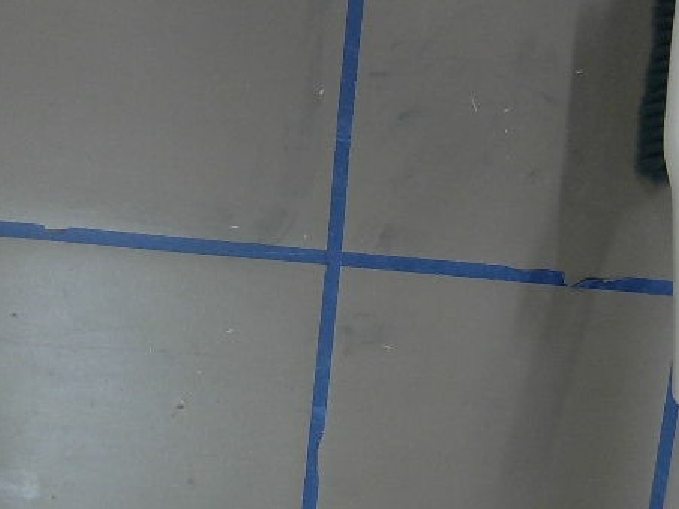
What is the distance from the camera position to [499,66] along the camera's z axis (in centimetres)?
45.1

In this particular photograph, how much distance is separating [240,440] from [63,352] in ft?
0.432

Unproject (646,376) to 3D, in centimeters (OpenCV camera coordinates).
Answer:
(20.7, 8.2, 46.5)

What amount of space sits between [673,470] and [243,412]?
29.8cm

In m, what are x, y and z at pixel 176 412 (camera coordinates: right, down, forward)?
(-0.110, 0.106, 0.463)

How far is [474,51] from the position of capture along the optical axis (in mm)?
450

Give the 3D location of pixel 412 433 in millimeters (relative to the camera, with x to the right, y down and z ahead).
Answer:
(50, 121, 466)

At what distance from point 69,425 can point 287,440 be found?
0.147 meters

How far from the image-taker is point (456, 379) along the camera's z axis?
0.464 metres

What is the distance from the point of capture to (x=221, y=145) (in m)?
0.452

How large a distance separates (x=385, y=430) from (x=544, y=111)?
0.234 metres

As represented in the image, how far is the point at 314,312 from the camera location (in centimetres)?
46.0

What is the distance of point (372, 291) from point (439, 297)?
0.045 m

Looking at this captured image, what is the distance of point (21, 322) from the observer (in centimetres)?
45.8

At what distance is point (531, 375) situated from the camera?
0.464 m

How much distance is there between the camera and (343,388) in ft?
1.520

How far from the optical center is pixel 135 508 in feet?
1.532

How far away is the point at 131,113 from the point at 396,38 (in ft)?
0.574
